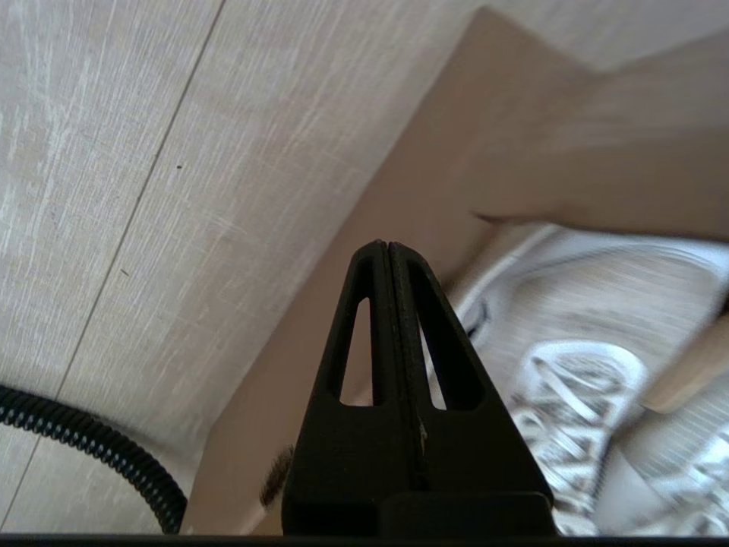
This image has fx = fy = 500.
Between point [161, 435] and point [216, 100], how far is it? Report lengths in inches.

From point [216, 100] to point [161, 435] it is 10.2in.

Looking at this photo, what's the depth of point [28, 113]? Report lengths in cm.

Seen from the camera, point [28, 113] lies at a depth of 24.2cm.

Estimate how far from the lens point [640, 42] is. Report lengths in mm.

The distance between the lens and point [640, 42] is 228mm.

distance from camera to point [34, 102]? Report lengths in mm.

Measured from the camera, point [34, 102] is 239mm away.

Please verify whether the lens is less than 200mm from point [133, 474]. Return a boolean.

False

